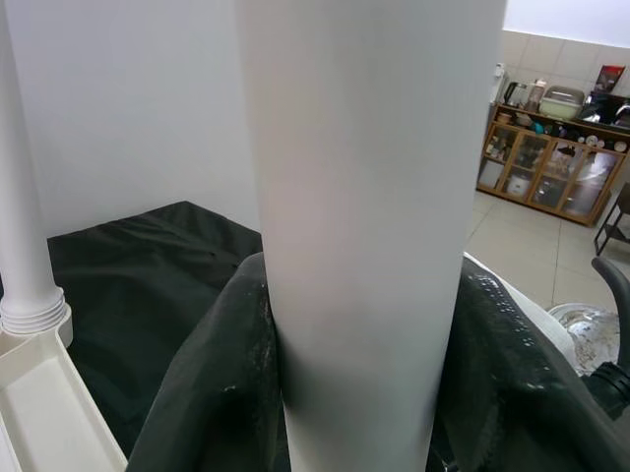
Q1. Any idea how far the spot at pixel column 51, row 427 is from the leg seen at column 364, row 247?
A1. 352 millimeters

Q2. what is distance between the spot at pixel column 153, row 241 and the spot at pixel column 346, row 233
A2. 588 millimeters

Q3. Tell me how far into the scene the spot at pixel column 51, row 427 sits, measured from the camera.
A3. 302 millimeters

